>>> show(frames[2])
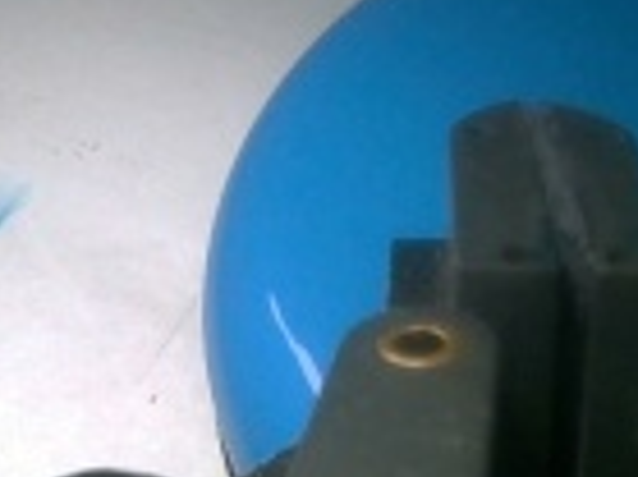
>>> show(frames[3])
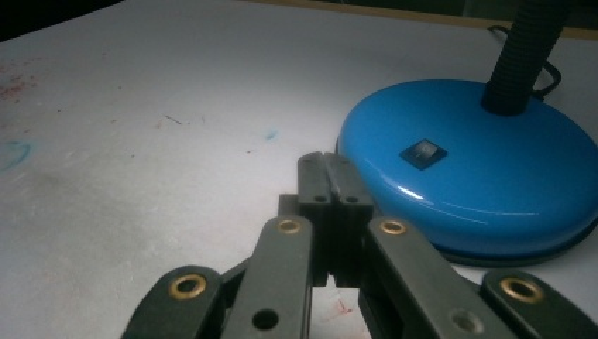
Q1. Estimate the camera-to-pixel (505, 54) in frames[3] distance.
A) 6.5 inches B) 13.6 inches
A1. A

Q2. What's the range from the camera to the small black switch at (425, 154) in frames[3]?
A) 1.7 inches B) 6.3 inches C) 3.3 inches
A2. B

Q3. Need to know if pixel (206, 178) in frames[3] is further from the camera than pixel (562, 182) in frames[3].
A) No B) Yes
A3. B

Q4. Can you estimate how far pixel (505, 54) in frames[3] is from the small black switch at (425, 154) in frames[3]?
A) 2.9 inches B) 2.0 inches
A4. A

